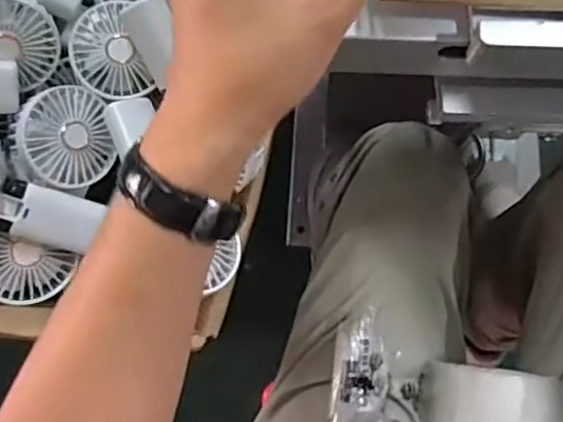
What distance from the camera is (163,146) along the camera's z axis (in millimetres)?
282

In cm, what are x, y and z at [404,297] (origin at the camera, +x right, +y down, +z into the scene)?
(9.9, 6.8, 51.4)

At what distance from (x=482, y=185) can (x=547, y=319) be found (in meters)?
0.484

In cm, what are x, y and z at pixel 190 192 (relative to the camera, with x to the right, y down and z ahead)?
(-4.0, -0.9, 27.7)

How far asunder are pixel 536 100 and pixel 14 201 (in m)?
0.408

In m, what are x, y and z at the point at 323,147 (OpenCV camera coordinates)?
(0.070, -0.108, 1.041)

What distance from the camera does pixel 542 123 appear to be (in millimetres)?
426

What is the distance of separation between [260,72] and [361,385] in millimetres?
280

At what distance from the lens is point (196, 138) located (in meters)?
0.269

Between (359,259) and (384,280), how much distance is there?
0.026 m

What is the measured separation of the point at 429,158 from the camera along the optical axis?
21.20 inches

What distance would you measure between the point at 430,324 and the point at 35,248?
0.344m

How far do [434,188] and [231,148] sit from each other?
0.973 ft

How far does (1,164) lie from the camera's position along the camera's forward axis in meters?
0.532

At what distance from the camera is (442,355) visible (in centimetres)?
53.4

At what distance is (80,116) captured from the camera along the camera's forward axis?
55.5 cm

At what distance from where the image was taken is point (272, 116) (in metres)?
0.272

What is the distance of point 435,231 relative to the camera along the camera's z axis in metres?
0.522
